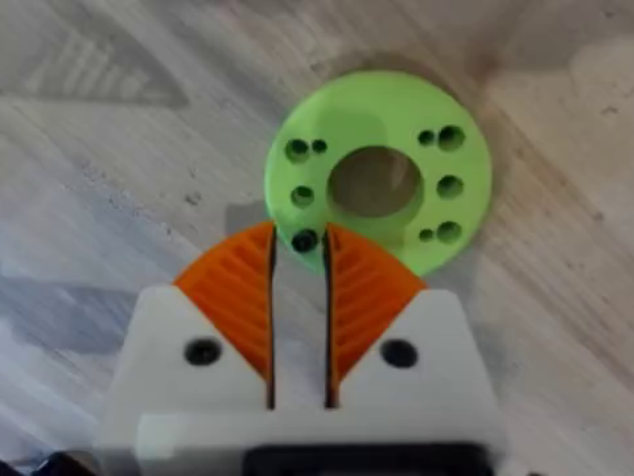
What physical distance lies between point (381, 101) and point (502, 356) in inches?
5.71

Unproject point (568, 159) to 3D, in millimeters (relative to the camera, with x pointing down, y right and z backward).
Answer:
(-33, 104, -207)

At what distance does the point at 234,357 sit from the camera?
0.451ft

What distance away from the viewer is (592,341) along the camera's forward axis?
0.24 metres

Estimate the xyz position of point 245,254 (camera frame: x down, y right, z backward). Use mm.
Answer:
(6, -27, -177)

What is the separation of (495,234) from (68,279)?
21.1 centimetres

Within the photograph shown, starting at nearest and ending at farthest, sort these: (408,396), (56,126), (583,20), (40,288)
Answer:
1. (408,396)
2. (583,20)
3. (56,126)
4. (40,288)

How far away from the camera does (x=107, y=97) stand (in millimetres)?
206

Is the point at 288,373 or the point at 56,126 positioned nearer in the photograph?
the point at 56,126

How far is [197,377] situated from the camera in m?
0.13

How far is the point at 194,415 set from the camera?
11.7cm

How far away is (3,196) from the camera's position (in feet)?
0.74

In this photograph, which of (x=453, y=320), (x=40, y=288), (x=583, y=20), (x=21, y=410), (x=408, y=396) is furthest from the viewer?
(x=21, y=410)

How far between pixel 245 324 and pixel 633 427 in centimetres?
22.3

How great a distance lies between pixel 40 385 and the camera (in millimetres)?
273

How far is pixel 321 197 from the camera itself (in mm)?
204

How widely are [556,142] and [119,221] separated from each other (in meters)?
0.20

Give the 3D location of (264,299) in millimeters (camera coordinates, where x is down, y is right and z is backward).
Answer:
(21, -18, -165)

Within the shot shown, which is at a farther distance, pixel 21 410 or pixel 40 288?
pixel 21 410

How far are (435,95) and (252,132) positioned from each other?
77 millimetres

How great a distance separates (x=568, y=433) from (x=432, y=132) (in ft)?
0.60

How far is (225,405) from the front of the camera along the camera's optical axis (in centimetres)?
12.1

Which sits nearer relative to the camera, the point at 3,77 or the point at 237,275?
the point at 237,275
